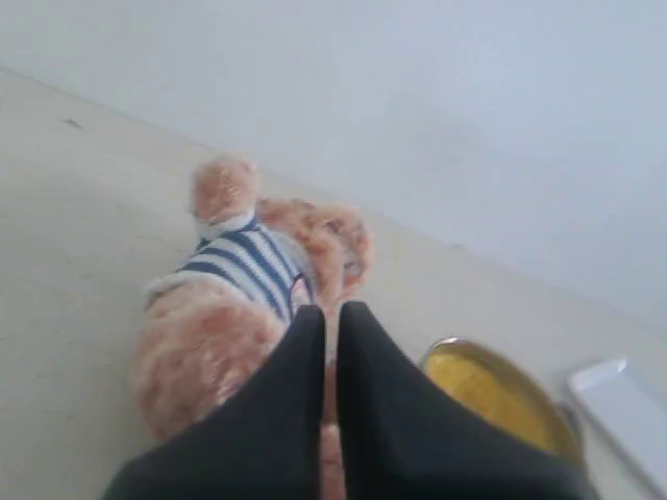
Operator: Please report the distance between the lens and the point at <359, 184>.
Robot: 27.5 inches
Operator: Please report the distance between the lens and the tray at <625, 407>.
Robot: 22.5 inches
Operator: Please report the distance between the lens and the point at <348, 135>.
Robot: 26.0 inches
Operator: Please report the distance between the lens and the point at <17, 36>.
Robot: 24.3 inches
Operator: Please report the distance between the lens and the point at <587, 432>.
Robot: 19.7 inches
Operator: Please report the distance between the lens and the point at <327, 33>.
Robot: 23.4 inches
